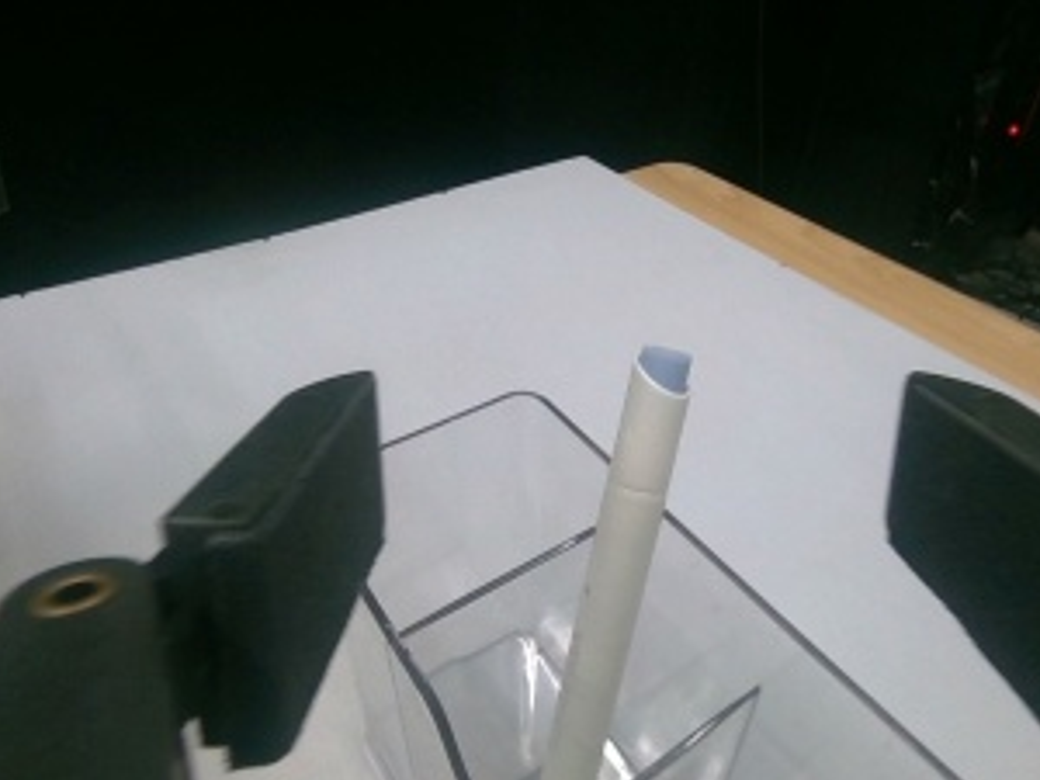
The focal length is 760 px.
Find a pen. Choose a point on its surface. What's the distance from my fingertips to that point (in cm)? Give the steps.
Where the fingertips would meet: at (613, 414), depth ~ 11.2 cm
Pen: at (629, 511), depth ~ 15.6 cm
Forward = object depth - fingertip depth = 15.6 - 11.2 = 4.4 cm
Right of the fingertips ~ 0.7 cm
Down from the fingertips ~ 2.3 cm
Straight-line distance = sqrt(forward**2 + right**2 + down**2) = sqrt(4.4**2 + 0.7**2 + 2.3**2) = 5.0 cm
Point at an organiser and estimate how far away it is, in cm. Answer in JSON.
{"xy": [469, 646], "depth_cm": 15.7}
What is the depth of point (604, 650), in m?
0.162
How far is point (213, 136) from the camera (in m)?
0.760
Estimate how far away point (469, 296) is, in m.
0.428
